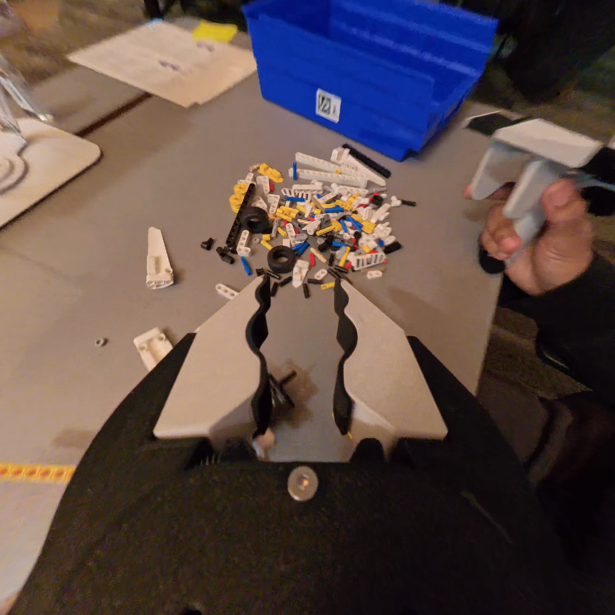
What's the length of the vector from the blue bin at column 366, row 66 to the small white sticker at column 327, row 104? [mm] About 80 mm.
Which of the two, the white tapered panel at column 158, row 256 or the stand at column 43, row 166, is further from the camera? The stand.
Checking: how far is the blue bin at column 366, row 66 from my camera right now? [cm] About 30.4 cm.
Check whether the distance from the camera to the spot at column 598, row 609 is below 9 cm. No.
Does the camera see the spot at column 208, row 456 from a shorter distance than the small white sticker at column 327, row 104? Yes.
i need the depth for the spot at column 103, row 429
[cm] About 6.3 cm.
